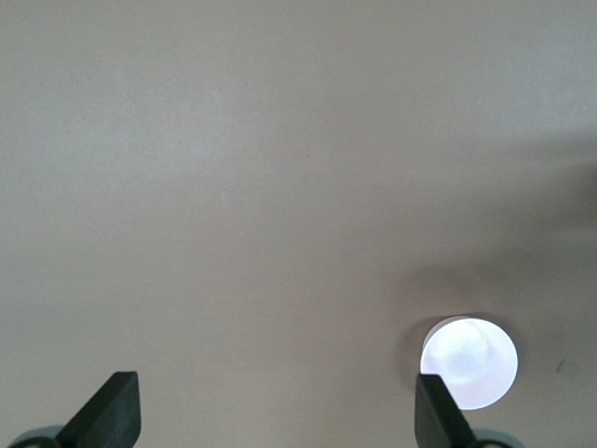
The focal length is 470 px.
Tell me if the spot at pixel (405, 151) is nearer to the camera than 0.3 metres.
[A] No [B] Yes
A

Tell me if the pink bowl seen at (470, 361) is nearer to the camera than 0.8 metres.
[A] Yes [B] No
A

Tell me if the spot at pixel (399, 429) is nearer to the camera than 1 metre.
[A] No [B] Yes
B

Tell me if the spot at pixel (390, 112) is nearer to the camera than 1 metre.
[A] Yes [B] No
A

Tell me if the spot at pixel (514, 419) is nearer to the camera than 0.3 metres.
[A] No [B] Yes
A

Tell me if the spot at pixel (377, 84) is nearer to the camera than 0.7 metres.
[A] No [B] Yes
B

